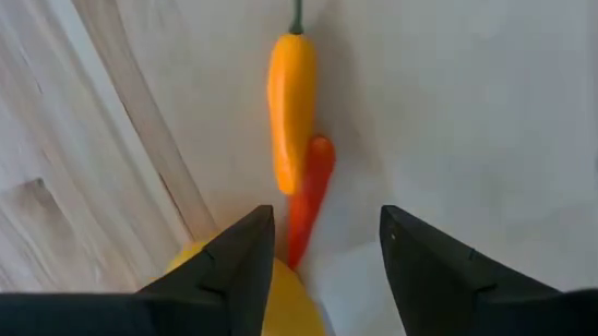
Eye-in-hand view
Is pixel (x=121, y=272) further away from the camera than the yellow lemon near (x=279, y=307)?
Yes.
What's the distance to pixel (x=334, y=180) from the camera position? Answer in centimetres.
Depth: 15.1 centimetres.
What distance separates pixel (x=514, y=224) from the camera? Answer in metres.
I'd estimate 0.162 metres.
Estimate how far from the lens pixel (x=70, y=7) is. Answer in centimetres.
Close to 12.5 centimetres.
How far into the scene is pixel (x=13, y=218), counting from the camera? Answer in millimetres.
It's about 149 millimetres away.
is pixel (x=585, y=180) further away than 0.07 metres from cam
Yes.
